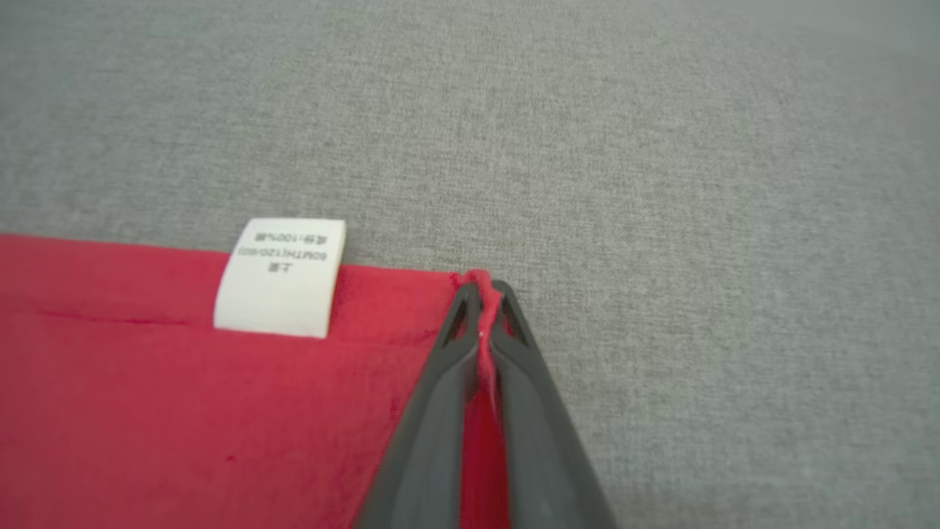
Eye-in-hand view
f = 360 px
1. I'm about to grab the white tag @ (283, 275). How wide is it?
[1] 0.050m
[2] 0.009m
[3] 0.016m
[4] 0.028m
4
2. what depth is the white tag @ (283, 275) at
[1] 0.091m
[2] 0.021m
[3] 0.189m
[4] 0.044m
1
